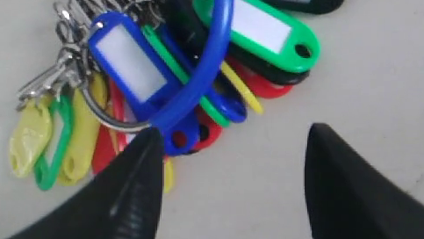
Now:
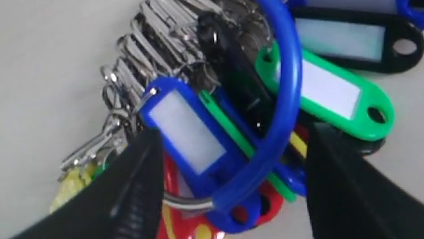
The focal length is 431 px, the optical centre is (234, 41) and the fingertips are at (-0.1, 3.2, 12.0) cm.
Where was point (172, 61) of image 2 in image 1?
[122, 0]
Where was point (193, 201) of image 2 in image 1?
[136, 125]
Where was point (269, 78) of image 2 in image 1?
[205, 14]
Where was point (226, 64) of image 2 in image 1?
[167, 1]
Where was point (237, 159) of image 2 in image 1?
[175, 87]
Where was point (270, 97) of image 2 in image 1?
[204, 30]
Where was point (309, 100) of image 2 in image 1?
[241, 35]
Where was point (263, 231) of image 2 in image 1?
[204, 158]
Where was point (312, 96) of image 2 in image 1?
[244, 32]
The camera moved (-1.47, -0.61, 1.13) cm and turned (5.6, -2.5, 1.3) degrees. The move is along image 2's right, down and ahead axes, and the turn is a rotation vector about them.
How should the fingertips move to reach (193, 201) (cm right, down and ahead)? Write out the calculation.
In image 1: (136, 125)
Lens distortion: small
With the camera's turn undone = (136, 125) rotated by (-5.6, 2.5, -1.3) degrees = (156, 171)
Shift in x = 156 - 193 = -37 px
Pixels from centre = 156 - 234 = -78 px
Depth = (focal length * move right - pixels from centre * move ahead) / shift = (431 * (-1.47) - (-78) * 1.13) / (-37) = (-633.57 - (-88.14)) / (-37) = -545.43 / (-37) = 14.7 cm
Right of the camera = (x - centre x) * depth / focal length = (193 - 234) * 14.7 / 431 = -1.4 cm
Down from the camera = (y - centre y) * depth / focal length = (201 - 41) * 14.7 / 431 = 5.5 cm
Offset = (right, down, depth) - fingertips = (-1.4, 5.5, 14.7) - (-0.1, 3.2, 12.0) = (-1.3, 2.3, 2.7) cm
Between the fingers? no
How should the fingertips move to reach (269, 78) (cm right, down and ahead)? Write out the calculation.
In image 1: (205, 14)
Lens distortion: small
With the camera's turn undone = (205, 14) rotated by (-5.6, 2.5, -1.3) degrees = (224, 57)
Shift in x = 224 - 269 = -45 px
Pixels from centre = 224 - 234 = -10 px
Depth = (focal length * move right - pixels from centre * move ahead) / shift = (431 * (-1.47) - (-10) * 1.13) / (-45) = (-633.57 - (-11.3)) / (-45) = -622.27 / (-45) = 13.8 cm
Right of the camera = (x - centre x) * depth / focal length = (269 - 234) * 13.8 / 431 = 1.1 cm
Down from the camera = (y - centre y) * depth / focal length = (78 - 41) * 13.8 / 431 = 1.2 cm
Offset = (right, down, depth) - fingertips = (1.1, 1.2, 13.8) - (-0.1, 3.2, 12.0) = (1.2, -2.0, 1.8) cm
Between the fingers? no
